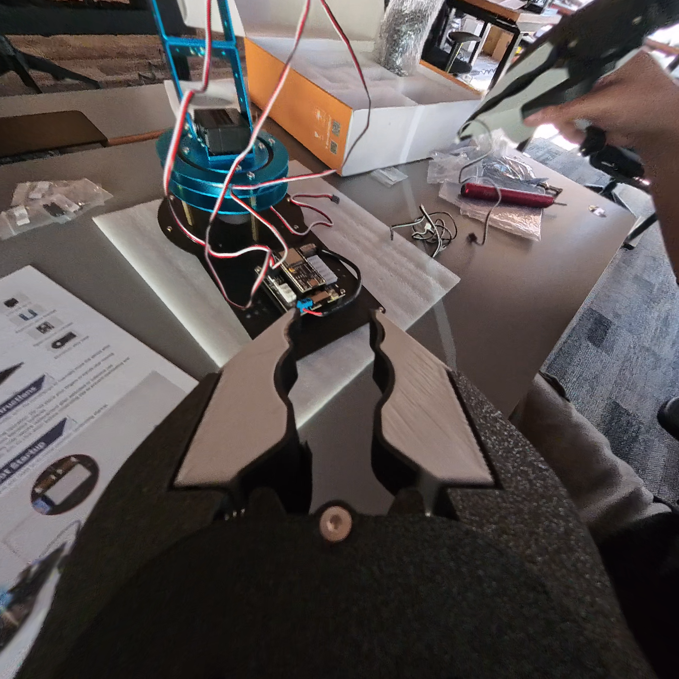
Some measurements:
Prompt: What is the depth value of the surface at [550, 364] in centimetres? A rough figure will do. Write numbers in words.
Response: One hundred twenty-four centimetres

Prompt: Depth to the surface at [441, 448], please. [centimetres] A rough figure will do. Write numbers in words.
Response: Seven centimetres

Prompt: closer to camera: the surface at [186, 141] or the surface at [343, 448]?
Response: The surface at [343, 448]

